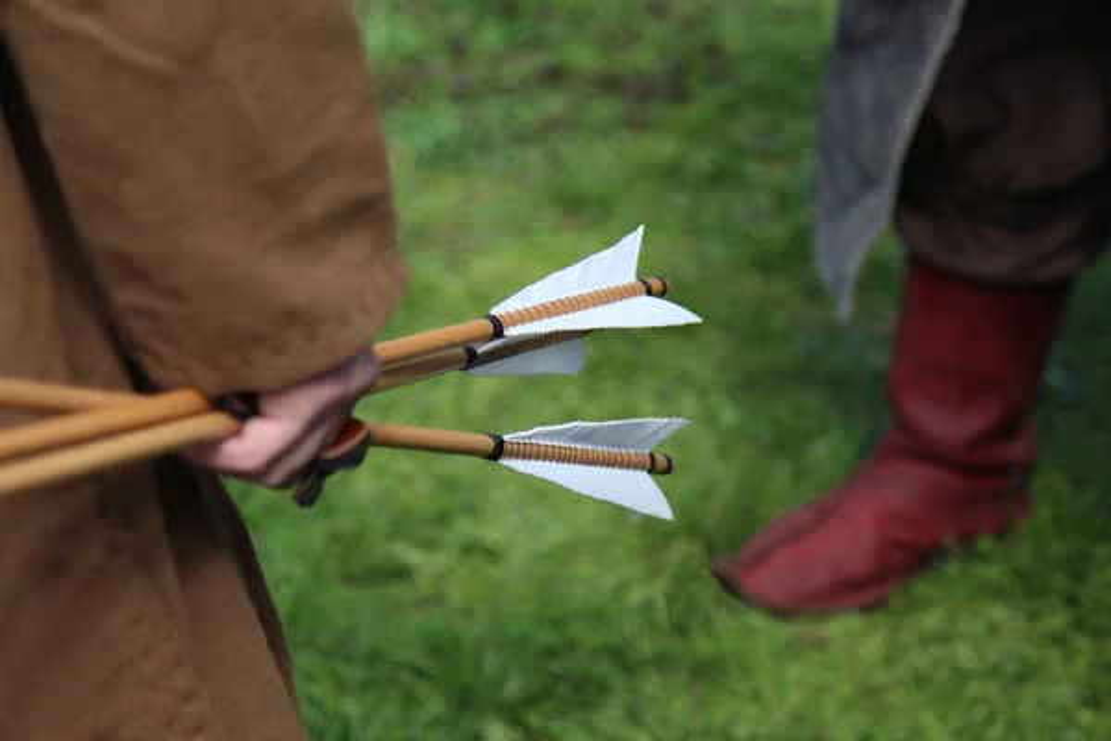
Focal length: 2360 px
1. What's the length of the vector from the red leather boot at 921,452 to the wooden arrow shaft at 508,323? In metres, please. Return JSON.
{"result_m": 0.98}
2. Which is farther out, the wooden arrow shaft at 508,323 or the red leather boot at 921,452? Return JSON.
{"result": "red leather boot"}
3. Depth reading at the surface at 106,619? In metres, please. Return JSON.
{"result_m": 1.24}
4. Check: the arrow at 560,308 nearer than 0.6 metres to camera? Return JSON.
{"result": false}
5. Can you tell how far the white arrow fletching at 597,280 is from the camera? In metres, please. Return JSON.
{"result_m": 1.40}
